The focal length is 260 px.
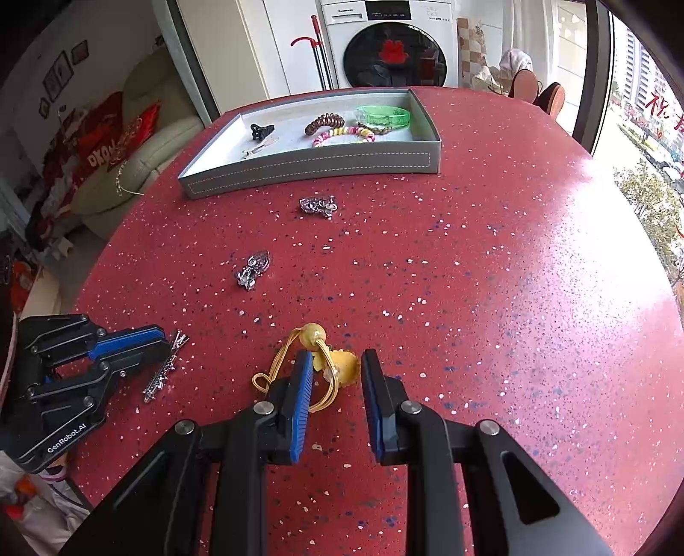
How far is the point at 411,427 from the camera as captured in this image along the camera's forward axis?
7.3cm

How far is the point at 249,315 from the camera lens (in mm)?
177

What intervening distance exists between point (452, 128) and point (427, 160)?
0.144 metres

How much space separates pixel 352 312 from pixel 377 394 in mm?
80

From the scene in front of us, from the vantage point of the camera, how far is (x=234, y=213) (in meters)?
0.246

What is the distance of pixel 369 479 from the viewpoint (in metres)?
0.110

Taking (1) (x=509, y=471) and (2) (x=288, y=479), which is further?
(2) (x=288, y=479)

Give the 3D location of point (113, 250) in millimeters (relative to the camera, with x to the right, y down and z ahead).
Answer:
(-324, -61, 282)

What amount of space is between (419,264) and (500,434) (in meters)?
0.131

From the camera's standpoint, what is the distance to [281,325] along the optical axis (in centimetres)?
16.8

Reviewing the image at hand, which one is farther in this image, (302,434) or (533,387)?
(533,387)

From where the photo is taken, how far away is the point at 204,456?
63 mm

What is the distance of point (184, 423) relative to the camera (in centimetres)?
6.7

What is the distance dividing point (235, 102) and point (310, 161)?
107.8cm

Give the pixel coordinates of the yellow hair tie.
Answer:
[318, 364]

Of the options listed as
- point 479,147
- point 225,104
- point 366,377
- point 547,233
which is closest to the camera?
point 366,377

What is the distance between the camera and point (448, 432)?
0.230ft

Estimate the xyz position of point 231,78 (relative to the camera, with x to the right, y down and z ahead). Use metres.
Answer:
(-0.445, -0.924, 0.787)
